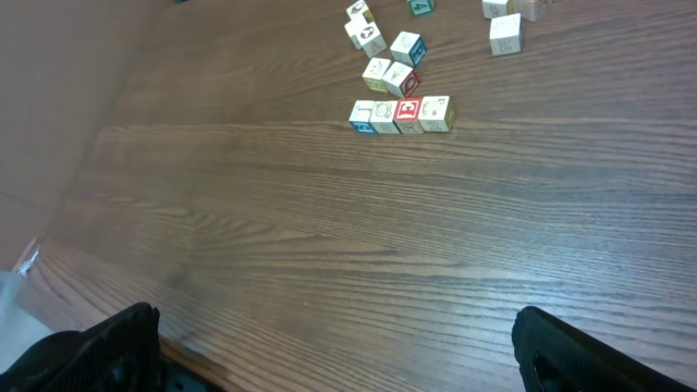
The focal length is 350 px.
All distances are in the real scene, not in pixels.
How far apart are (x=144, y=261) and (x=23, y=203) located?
17.01 inches

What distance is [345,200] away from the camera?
1.440ft

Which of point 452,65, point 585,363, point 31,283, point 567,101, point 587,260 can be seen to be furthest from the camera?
point 31,283

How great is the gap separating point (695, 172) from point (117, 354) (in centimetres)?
39.9

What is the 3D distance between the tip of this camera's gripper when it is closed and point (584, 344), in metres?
0.054

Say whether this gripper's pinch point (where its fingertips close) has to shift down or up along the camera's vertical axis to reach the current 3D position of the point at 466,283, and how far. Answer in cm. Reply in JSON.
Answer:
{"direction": "down", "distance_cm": 5.1}

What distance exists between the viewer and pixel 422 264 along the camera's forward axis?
0.365 meters

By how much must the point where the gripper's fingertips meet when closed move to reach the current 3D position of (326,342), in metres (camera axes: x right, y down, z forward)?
(-0.021, 0.126, 0.288)

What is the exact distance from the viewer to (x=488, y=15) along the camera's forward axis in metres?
0.433

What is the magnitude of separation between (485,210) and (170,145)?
1.935 feet

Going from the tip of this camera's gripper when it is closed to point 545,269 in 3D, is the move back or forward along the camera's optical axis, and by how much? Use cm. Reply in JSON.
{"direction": "forward", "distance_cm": 21.6}

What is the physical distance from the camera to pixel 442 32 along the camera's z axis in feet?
1.533

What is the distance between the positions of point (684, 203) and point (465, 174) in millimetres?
176

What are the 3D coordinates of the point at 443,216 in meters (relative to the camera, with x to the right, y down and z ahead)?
(0.104, 0.023, 0.373)

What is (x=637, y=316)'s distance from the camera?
0.884 feet

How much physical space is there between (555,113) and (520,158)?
58 mm

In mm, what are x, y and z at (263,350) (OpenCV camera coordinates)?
(-97, 184, 416)

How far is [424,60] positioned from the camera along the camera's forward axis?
18.26 inches

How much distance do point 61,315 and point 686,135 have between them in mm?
922

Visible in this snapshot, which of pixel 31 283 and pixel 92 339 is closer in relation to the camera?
pixel 92 339

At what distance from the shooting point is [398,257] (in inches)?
14.97

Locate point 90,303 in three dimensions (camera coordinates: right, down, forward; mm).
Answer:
(-446, 191, 613)

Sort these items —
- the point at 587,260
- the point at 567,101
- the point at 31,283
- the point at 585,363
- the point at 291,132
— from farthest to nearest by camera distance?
the point at 31,283, the point at 291,132, the point at 567,101, the point at 587,260, the point at 585,363

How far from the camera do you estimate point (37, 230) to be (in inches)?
31.47

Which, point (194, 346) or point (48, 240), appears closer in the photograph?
point (194, 346)

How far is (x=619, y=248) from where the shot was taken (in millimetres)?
291

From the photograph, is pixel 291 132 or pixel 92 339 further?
pixel 291 132
